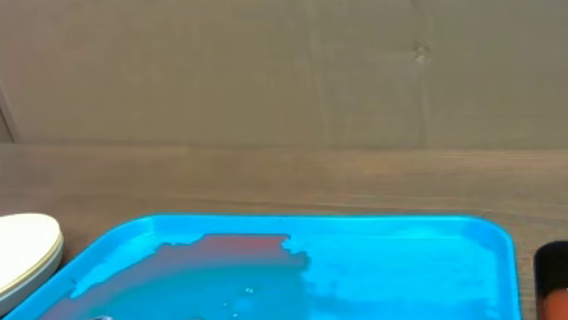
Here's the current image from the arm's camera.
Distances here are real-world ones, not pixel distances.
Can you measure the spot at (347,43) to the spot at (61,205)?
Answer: 43.1 centimeters
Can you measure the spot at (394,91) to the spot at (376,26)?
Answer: 8.6 centimeters
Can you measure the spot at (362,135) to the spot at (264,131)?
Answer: 15.7 centimeters
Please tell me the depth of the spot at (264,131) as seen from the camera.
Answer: 75.2 centimeters
